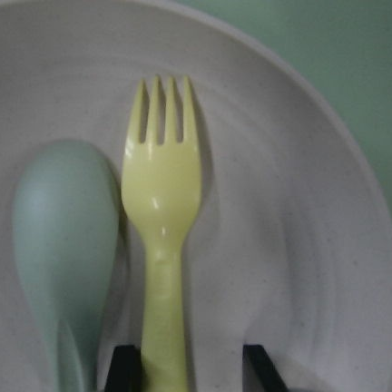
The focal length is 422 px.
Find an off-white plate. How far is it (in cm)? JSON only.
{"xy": [318, 228], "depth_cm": 15.0}
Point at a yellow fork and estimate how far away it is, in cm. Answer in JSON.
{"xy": [162, 180], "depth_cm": 14.3}
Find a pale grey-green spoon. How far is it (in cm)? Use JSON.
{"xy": [65, 235], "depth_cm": 14.1}
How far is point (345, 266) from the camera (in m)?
0.146
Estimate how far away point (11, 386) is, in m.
0.155
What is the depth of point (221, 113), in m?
0.149
